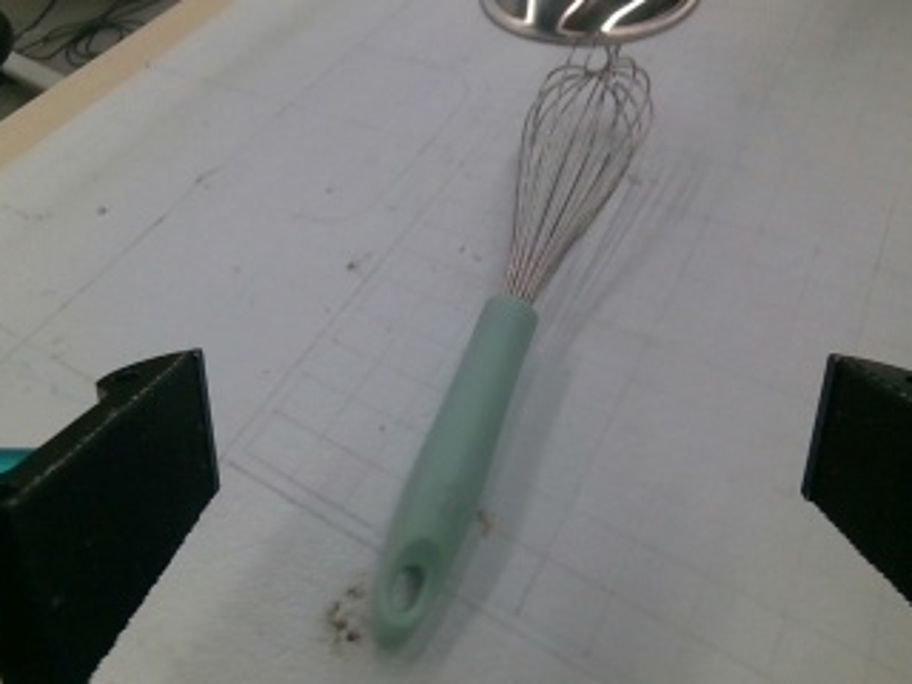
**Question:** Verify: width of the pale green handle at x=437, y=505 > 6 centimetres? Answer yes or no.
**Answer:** No

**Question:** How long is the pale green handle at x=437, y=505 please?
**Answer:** Approximately 13.0 centimetres

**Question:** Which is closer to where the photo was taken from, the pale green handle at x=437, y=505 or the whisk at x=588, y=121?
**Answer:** The pale green handle

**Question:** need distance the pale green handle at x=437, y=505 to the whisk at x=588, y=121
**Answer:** Approximately 24.1 centimetres

